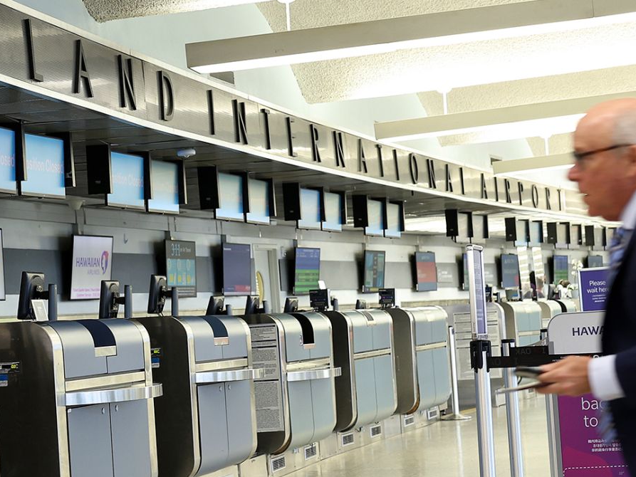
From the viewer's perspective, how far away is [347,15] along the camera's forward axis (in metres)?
9.80

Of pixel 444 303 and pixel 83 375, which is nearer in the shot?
pixel 83 375

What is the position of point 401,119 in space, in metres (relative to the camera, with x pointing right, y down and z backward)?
(0.97, -1.40, -12.85)

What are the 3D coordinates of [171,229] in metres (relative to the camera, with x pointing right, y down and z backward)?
(-1.33, -0.08, -9.87)

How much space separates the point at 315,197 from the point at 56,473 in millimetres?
5592

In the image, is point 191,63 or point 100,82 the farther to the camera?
point 191,63

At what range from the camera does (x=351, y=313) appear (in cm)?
1101

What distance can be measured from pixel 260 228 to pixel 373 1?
2960 mm

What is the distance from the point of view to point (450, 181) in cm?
1350

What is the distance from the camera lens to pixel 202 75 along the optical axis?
7814mm

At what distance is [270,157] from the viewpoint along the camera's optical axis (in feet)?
28.4

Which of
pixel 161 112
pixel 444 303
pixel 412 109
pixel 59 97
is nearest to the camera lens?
pixel 59 97

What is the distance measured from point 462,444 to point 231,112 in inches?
207

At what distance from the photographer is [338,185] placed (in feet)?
37.1

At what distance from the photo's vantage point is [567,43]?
945 cm

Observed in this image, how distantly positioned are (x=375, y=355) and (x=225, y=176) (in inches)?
118

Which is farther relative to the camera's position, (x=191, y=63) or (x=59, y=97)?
(x=191, y=63)

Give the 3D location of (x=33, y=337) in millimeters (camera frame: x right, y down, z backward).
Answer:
(-1602, 556, -6140)

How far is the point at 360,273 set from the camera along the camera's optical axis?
14.2 m

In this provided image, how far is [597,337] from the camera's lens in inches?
213

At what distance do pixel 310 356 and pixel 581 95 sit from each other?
494cm

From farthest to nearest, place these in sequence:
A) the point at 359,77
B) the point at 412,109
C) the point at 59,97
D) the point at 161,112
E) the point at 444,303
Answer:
the point at 444,303 > the point at 412,109 > the point at 359,77 > the point at 161,112 > the point at 59,97

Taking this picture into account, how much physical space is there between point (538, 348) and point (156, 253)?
468 centimetres
